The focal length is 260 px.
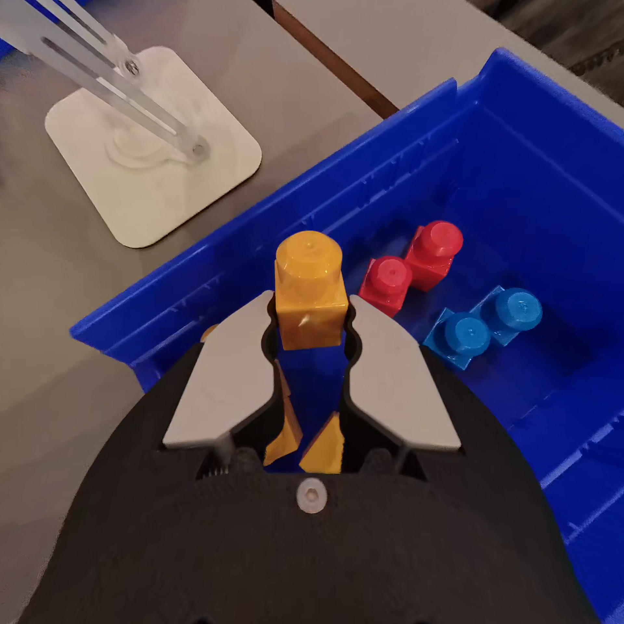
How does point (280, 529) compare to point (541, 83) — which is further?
point (541, 83)

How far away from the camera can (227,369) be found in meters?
0.083

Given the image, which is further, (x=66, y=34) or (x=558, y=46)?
(x=558, y=46)

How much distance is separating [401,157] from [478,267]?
0.118 meters

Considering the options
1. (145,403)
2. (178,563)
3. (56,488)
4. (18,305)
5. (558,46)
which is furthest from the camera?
(558,46)

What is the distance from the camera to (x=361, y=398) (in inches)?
2.92

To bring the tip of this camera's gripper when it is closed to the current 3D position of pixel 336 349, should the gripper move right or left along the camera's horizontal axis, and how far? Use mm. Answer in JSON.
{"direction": "right", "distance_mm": 20}

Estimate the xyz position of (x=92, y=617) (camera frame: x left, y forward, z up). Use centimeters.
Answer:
(3.1, 3.7, -4.3)

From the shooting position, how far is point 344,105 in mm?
274

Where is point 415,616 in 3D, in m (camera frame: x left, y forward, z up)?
(-0.015, 0.038, -0.044)

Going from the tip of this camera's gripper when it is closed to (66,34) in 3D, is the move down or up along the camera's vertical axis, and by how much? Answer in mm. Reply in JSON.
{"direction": "up", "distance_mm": 151}

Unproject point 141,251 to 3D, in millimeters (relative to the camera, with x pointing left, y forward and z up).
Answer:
(163, 251, 58)

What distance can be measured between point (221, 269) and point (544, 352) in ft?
0.807

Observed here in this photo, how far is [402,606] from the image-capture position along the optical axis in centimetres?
3.8

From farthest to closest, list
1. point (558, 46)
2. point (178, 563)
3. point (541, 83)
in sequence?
point (558, 46), point (541, 83), point (178, 563)

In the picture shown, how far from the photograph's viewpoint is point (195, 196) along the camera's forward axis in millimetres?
257

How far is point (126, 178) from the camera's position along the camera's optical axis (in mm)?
268

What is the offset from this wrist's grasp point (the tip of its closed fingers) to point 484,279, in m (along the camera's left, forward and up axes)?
(-0.145, 0.075, 0.020)

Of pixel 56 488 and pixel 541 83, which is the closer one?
pixel 541 83

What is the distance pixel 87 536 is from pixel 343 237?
19.9cm

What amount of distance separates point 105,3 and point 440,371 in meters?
0.576

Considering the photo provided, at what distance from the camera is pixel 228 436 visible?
64mm

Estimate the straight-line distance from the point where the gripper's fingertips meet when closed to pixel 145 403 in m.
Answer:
0.092

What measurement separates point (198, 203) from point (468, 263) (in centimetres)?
25.5

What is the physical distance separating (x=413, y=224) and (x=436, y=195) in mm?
34

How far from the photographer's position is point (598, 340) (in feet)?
0.644

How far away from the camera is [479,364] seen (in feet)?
0.671
